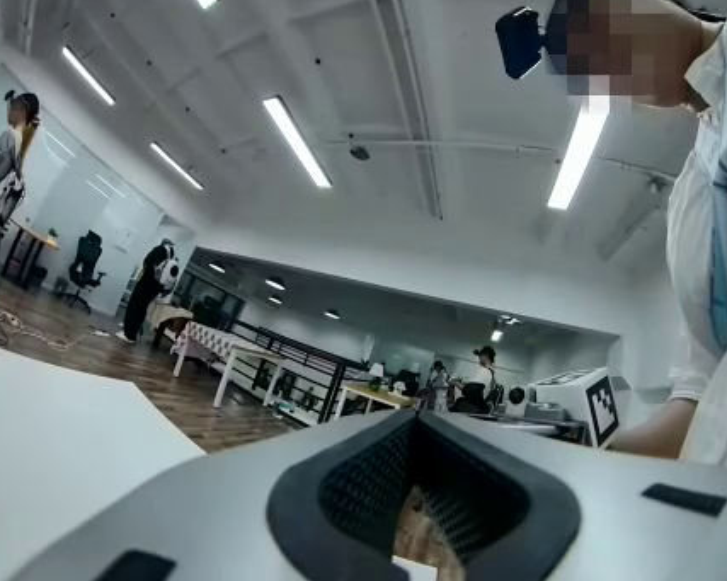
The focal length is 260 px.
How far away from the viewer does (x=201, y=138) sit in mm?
3882

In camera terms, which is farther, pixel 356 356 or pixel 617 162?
pixel 356 356

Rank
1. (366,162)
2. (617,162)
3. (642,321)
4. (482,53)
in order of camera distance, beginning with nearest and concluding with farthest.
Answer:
1. (617,162)
2. (482,53)
3. (642,321)
4. (366,162)

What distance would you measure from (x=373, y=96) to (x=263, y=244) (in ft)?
9.94

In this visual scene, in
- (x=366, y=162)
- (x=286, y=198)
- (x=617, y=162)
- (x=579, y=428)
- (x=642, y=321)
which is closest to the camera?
(x=579, y=428)

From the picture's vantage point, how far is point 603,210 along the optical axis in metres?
1.98

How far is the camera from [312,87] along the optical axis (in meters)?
2.40

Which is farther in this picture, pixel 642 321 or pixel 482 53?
pixel 642 321

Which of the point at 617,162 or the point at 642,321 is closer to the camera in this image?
the point at 617,162

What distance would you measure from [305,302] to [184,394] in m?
3.08

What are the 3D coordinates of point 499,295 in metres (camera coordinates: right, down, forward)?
(1.610, 0.063, 2.772)

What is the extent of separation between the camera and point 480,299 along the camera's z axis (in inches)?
112.07

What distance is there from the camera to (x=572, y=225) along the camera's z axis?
7.863 ft

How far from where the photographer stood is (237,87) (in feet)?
8.96

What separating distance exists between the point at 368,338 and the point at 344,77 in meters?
4.03

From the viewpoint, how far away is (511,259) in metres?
2.85

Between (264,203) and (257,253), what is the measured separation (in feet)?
3.67

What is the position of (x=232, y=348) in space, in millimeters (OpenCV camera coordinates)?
(-1404, 606, 2647)

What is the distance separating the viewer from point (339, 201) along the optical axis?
4167 mm

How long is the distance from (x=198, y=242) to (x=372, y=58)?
192.46 inches

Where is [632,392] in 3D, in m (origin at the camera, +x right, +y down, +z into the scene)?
(2.727, 1.105, 1.672)

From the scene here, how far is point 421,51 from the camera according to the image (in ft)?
5.14

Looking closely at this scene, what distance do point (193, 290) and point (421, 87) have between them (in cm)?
628.4
